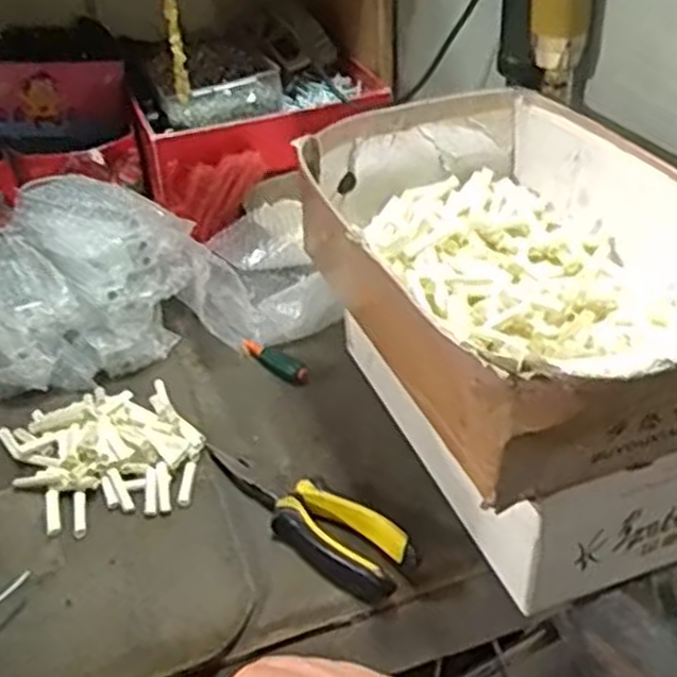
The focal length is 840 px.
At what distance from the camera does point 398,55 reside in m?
0.888

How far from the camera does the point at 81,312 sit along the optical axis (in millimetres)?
669

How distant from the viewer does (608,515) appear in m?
0.465

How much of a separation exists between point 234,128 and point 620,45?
1.216 feet

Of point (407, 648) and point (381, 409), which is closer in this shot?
point (407, 648)

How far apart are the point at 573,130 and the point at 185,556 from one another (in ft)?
1.270

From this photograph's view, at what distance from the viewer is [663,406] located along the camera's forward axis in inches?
16.59

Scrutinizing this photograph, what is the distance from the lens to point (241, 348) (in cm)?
69.7

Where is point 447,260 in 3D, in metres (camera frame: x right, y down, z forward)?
(0.071, -0.050, 0.554)

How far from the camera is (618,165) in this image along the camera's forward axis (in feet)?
1.843

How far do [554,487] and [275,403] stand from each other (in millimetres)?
274

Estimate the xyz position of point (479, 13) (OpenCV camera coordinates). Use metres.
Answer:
(0.112, -0.259, 0.682)

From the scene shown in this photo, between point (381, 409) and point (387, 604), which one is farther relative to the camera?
point (381, 409)

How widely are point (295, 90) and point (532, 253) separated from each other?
45.2 centimetres

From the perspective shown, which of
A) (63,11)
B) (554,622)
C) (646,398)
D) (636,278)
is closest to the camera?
(646,398)

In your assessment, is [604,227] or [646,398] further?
[604,227]

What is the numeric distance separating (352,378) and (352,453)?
8.0 centimetres

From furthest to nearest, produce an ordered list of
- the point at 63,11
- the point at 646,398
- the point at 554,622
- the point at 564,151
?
1. the point at 63,11
2. the point at 554,622
3. the point at 564,151
4. the point at 646,398

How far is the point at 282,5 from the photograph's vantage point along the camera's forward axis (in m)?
1.028

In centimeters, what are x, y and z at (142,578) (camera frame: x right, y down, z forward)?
(-12.4, 15.3, 52.9)

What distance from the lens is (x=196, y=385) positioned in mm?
671

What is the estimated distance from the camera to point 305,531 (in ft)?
1.759

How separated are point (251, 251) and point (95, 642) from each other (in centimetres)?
36.8
